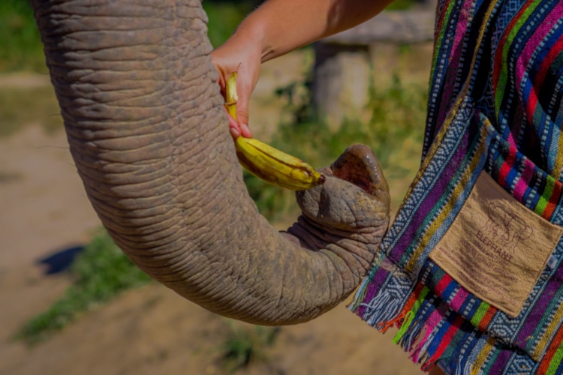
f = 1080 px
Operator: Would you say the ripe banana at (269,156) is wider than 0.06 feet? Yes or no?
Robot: Yes
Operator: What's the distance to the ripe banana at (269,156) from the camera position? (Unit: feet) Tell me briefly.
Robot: The z-distance from the camera to the ripe banana at (269,156) is 4.2 feet.
